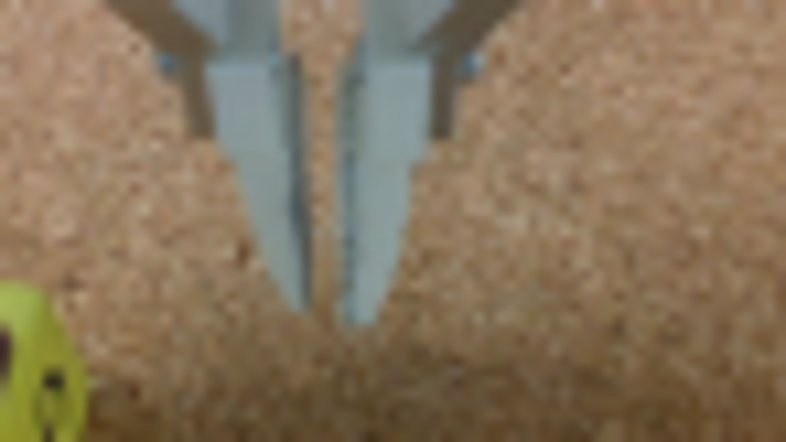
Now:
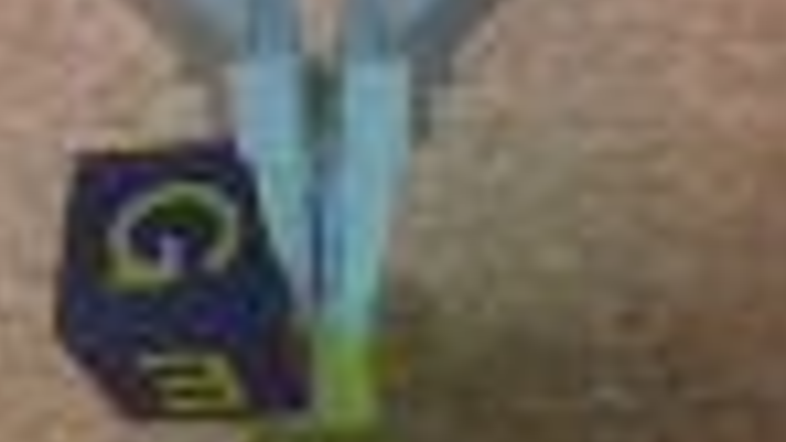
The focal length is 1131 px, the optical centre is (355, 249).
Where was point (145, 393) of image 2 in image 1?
out of view
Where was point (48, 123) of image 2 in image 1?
out of view
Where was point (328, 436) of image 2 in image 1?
out of view
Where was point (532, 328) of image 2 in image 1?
out of view
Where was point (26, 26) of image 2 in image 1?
out of view
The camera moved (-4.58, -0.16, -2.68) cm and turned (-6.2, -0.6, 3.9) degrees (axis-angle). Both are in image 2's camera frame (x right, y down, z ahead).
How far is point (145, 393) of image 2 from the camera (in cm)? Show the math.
In image 1: out of view, so can't triangulate
Depth ≈ 20.1 cm
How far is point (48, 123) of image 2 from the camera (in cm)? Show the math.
In image 1: out of view, so can't triangulate
Depth ≈ 27.9 cm
